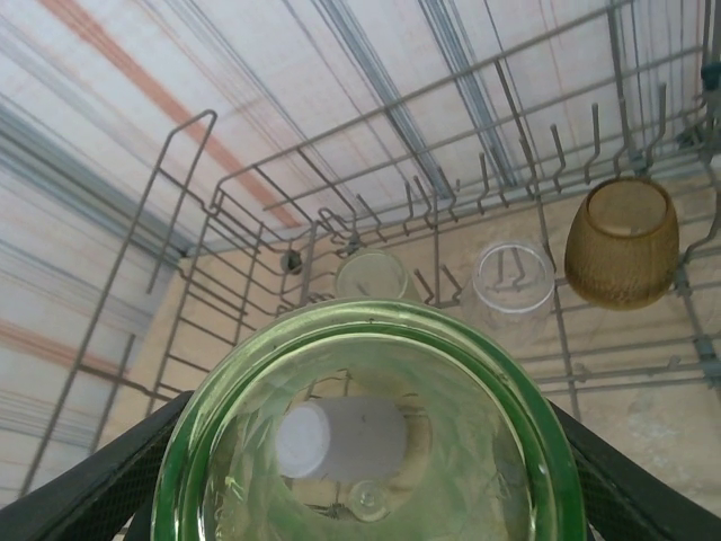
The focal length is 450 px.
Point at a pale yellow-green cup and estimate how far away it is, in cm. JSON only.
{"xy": [371, 274], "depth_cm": 33.7}
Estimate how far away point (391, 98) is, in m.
0.471
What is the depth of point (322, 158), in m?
0.574
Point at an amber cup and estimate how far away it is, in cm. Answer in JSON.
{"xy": [622, 242], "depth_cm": 27.0}
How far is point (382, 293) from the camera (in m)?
0.327
